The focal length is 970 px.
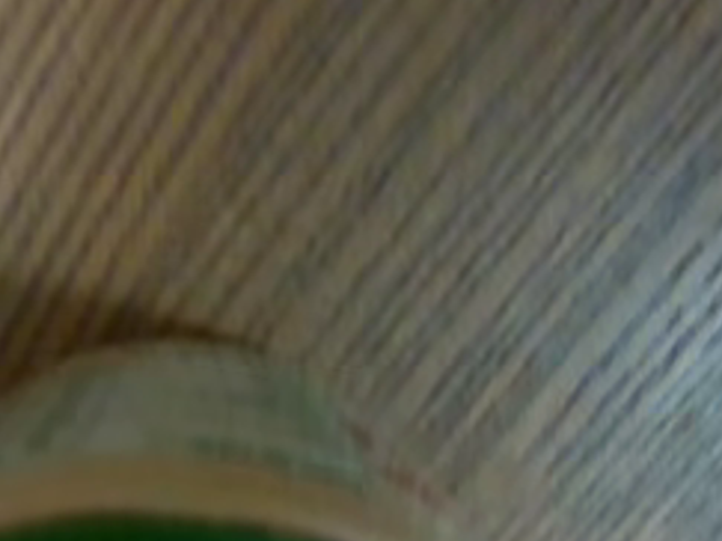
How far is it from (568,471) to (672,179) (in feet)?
0.114

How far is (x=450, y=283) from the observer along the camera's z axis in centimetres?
11.3

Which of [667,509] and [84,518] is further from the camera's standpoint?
[667,509]

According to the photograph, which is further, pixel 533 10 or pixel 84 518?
pixel 533 10

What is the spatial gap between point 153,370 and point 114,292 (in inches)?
0.53

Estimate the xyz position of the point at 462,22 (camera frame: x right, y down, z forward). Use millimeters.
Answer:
(10, -27, 110)

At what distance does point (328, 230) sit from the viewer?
110 millimetres

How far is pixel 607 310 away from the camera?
11.6 centimetres

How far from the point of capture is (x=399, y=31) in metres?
0.109

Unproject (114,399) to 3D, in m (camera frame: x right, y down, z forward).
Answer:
(-0.024, 0.012, 0.090)

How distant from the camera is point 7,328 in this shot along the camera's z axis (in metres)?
0.106

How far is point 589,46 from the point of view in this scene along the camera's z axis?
11.3 centimetres

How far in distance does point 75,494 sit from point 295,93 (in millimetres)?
54

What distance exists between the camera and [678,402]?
0.119m

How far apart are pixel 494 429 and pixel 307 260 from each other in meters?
0.029

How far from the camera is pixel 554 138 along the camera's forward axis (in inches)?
4.45

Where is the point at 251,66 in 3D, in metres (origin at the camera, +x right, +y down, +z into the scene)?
(-0.012, -0.022, 0.107)

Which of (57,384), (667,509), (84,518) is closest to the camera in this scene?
(84,518)

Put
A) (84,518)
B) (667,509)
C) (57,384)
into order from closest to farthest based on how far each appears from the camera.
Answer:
(84,518) → (57,384) → (667,509)

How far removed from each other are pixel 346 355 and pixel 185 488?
4.2cm

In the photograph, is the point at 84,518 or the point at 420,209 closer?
the point at 84,518

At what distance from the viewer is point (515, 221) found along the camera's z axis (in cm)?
11.3
